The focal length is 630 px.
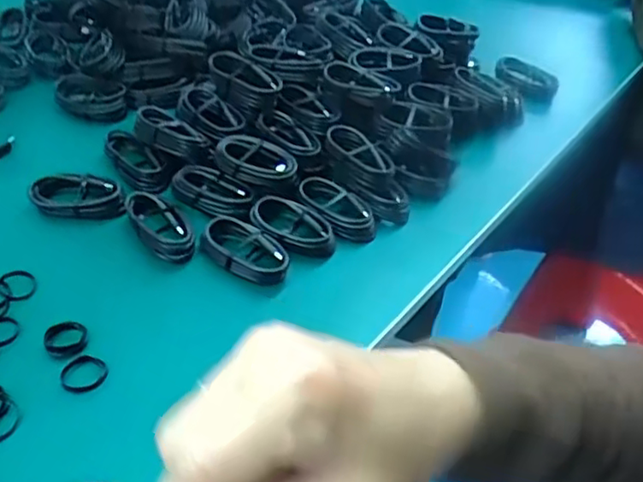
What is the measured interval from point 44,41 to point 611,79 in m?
0.646

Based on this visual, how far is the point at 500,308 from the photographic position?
1.103 metres

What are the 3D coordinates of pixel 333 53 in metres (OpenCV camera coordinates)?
(0.011, -0.186, 0.628)

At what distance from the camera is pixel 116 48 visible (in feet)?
1.984

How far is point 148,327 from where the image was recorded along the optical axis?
444 millimetres

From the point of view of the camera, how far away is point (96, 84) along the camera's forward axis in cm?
61.0

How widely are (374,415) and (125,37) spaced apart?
1.688 ft

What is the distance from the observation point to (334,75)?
0.584 m

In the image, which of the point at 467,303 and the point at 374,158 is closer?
the point at 374,158

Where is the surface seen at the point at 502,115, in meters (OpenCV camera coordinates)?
(0.186, -0.129, 0.651)

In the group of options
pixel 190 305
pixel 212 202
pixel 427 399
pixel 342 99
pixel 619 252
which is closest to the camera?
pixel 427 399

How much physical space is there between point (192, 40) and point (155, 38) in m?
0.035

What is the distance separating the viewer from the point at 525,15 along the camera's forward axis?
84.9 centimetres

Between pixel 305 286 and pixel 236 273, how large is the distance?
5.9 centimetres

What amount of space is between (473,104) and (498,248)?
43.3 centimetres

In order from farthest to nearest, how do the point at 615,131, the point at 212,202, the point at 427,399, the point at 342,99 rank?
the point at 615,131 > the point at 342,99 > the point at 212,202 > the point at 427,399

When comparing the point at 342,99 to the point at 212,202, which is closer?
the point at 212,202

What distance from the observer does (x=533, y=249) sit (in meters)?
0.976

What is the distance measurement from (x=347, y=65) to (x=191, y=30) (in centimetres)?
15.4

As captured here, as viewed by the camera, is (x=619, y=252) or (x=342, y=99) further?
(x=619, y=252)

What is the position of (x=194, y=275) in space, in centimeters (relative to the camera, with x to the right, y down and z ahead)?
(-9.6, 2.6, 47.7)

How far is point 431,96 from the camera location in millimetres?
603

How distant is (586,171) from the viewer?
2.630 feet
